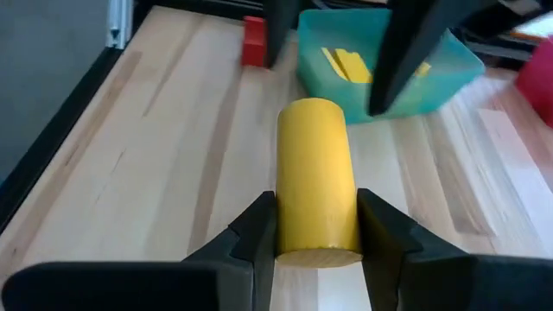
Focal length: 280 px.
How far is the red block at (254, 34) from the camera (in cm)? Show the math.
Real span ≈ 6.2 cm
Opposite edges: (252, 65), (256, 17)
Apparent span = √((256 − 252)² + (65 − 17)²) = 48 px
Depth = focal length × real span ÷ apparent span = 280 × 6.2 ÷ 48 = 36.2 cm
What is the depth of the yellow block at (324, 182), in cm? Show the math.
Real span ≈ 2.7 cm
Opposite edges: (276, 183), (353, 182)
Apparent span = √((353 − 276)² + (183 − 182)²) = 77 px
Depth = focal length × real span ÷ apparent span = 280 × 2.7 ÷ 77 = 9.8 cm
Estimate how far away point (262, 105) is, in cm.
31.2
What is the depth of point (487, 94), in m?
0.396
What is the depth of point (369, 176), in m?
0.279
